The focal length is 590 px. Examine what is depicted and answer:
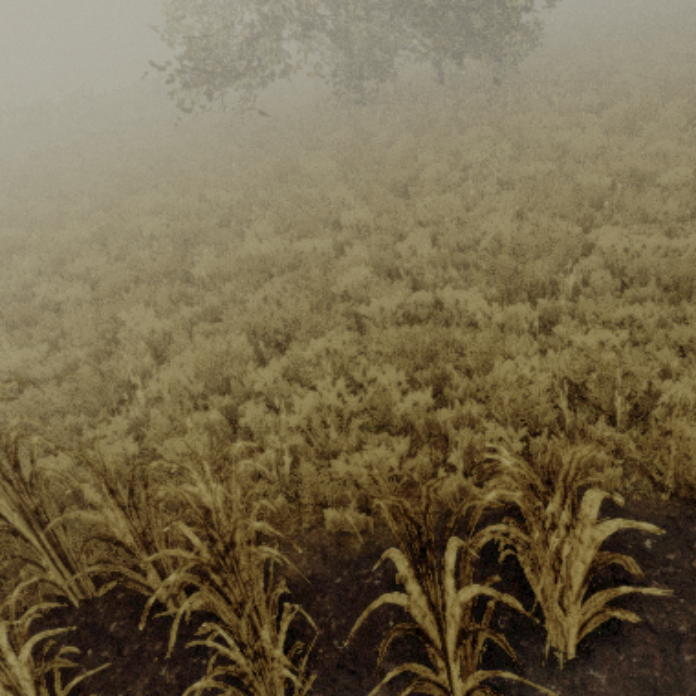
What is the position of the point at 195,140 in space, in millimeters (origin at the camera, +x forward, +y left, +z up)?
(18531, 4745, 6632)

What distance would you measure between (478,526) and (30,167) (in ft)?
63.1

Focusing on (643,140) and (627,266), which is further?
(643,140)

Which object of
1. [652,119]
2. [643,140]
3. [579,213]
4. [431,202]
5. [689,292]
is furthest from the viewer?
[652,119]

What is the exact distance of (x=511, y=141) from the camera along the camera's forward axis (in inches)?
475

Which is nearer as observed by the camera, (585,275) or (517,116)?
(585,275)

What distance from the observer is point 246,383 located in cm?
649

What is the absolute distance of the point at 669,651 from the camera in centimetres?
363

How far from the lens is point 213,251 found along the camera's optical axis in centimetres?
1016

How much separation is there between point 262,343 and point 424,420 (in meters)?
2.44

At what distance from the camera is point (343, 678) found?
4025 millimetres

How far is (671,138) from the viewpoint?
35.5 ft

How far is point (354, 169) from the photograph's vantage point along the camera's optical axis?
1291 cm

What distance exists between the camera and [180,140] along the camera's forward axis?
19590 millimetres

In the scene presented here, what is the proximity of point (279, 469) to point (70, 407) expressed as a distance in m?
2.94

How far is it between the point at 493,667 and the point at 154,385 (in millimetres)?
4189

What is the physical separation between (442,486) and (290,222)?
24.2ft

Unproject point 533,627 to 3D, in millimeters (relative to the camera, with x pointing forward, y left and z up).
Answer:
(3966, -1245, -1815)

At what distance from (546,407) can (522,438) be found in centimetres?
37

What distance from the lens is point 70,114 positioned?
30.4 m

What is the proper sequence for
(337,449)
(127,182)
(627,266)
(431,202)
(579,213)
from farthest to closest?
(127,182) > (431,202) > (579,213) > (627,266) > (337,449)

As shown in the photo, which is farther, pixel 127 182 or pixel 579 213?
pixel 127 182

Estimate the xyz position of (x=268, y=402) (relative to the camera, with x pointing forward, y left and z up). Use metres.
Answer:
(6.66, 0.83, -0.55)
